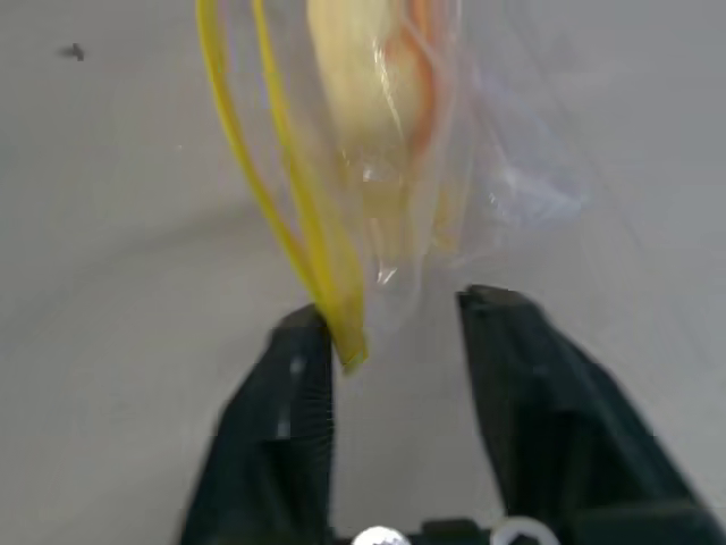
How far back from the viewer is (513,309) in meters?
0.078

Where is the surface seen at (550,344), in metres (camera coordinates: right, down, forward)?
(0.030, 0.011, 0.070)

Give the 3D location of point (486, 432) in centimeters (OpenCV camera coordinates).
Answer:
(2.4, 3.0, 8.3)

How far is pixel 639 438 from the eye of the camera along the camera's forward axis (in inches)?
2.49

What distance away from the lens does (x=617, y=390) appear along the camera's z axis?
0.067 m

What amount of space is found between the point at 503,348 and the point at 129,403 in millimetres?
120

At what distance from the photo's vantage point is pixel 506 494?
75mm

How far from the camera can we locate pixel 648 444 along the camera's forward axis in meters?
0.063

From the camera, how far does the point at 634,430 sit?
64mm

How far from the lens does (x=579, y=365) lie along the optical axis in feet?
0.224

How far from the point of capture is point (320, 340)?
8.1cm

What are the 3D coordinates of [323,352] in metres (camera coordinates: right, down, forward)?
(-0.006, 0.015, 0.082)

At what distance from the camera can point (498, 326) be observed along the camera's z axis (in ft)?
0.251

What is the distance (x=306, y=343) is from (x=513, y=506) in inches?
1.69
